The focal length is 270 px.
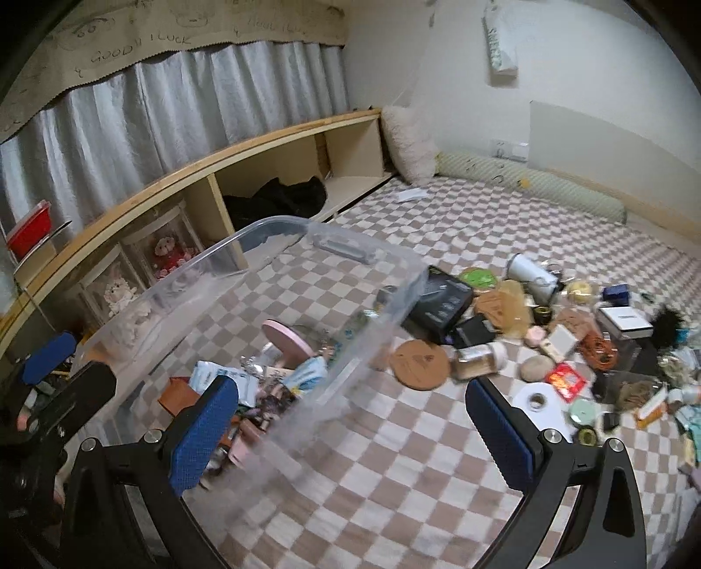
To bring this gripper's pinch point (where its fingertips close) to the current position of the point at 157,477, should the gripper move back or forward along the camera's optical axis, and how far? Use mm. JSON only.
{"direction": "back", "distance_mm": 82}

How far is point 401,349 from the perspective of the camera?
44.2cm

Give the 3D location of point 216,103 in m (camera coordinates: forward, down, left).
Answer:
(0.623, -0.650, 0.448)

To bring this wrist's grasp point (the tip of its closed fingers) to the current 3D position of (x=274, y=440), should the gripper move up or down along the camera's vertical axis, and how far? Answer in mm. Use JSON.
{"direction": "down", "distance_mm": 51}

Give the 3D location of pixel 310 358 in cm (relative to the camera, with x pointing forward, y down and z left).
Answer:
(37.1, 8.1, 5.9)

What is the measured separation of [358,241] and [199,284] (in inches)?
8.79

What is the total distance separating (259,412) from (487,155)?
50.59 inches

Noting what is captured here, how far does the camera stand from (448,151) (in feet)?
3.530

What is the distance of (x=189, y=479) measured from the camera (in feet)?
0.198

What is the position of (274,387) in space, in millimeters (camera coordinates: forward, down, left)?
(337, 114, 105)

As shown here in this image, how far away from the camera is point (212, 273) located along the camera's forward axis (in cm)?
34.0

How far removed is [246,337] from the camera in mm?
483

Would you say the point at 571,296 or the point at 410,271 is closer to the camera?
the point at 410,271

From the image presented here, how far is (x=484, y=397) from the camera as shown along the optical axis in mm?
90

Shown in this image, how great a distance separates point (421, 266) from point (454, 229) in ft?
1.735

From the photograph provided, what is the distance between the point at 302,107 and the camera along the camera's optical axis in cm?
90.9

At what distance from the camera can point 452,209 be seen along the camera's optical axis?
32.12 inches

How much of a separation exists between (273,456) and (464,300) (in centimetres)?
38.0

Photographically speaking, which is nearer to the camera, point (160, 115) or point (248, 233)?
point (248, 233)

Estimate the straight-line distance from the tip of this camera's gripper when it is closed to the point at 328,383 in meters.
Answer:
0.059

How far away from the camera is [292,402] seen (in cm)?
31.6

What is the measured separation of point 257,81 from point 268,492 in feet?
3.752

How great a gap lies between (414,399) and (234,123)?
96.7 centimetres

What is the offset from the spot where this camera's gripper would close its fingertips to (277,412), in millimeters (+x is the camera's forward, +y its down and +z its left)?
(178, 102, 95)

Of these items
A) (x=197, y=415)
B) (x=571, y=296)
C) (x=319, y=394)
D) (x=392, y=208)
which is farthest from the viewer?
(x=392, y=208)

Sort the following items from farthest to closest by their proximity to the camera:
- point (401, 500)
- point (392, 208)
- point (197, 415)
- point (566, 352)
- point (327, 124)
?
1. point (392, 208)
2. point (327, 124)
3. point (566, 352)
4. point (401, 500)
5. point (197, 415)
